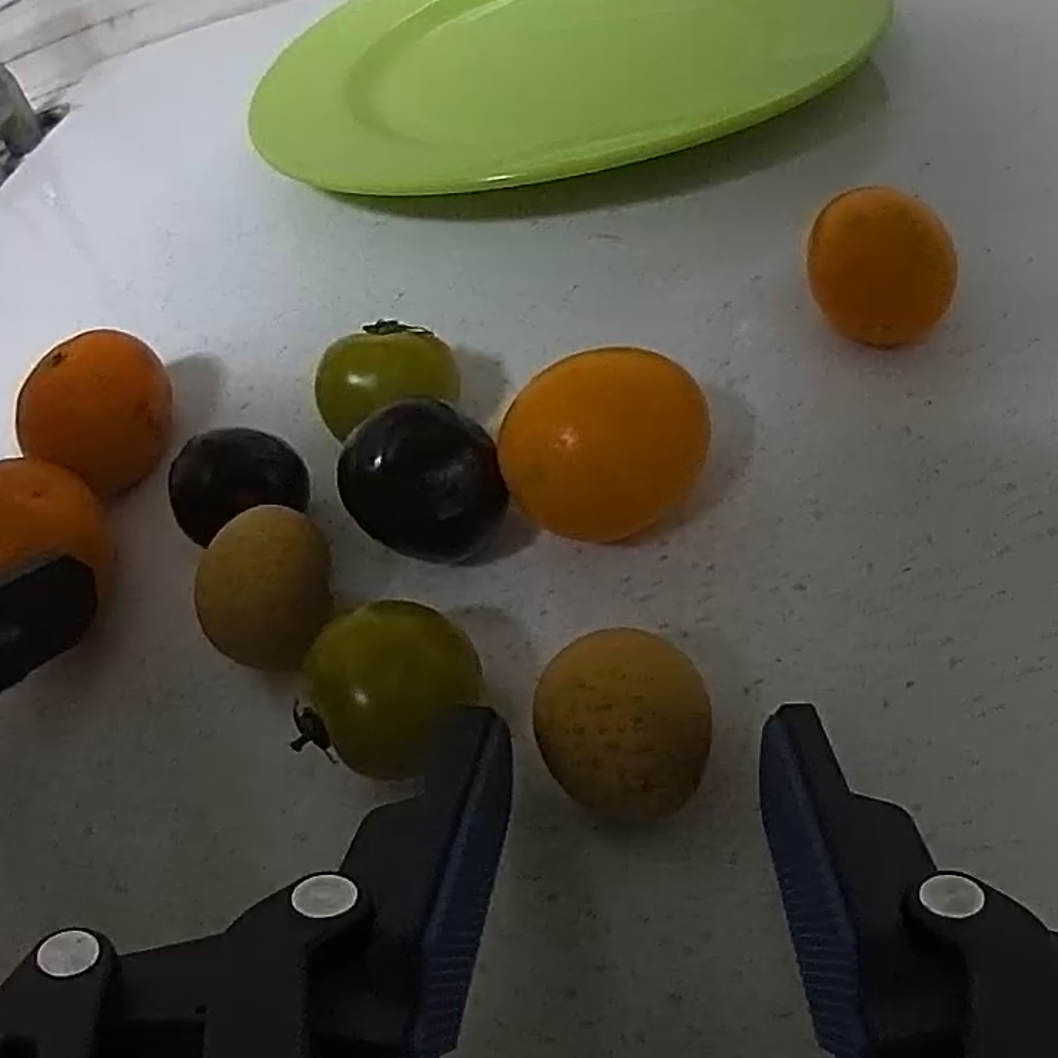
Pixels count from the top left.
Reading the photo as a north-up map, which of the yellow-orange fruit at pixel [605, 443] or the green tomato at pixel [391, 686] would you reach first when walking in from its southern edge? The green tomato
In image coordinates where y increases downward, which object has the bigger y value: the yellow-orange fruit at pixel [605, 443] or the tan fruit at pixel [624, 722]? The tan fruit
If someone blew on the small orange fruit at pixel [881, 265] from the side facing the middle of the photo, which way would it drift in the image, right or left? Right
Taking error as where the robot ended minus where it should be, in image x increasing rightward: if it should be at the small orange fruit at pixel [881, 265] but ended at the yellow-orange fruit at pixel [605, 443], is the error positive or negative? Negative
